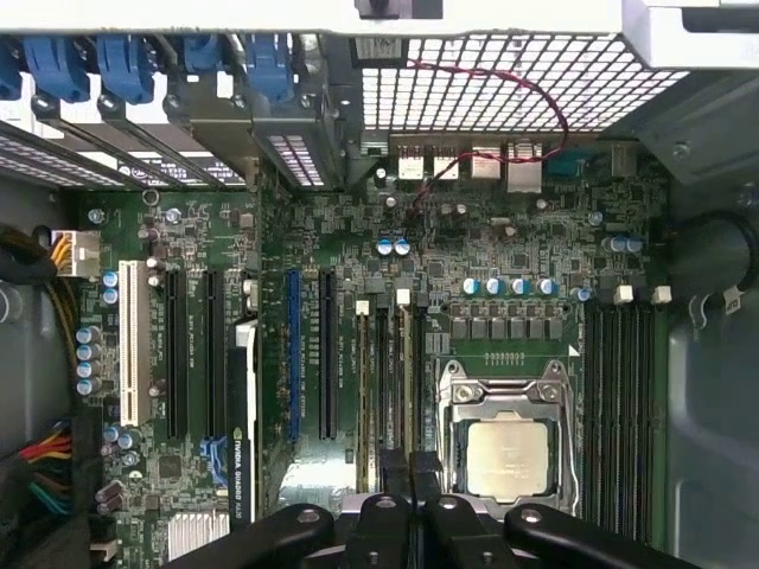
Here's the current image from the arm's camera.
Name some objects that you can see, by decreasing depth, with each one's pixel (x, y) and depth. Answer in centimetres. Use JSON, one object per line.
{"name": "silver heatsink", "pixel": [187, 532], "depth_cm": 24.6}
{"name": "green computer motherboard", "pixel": [362, 304], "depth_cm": 23.6}
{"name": "white power connector", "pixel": [83, 256], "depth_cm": 23.3}
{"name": "multicolored cable bundle", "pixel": [49, 460], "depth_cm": 22.1}
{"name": "red wire", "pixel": [505, 76], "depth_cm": 14.8}

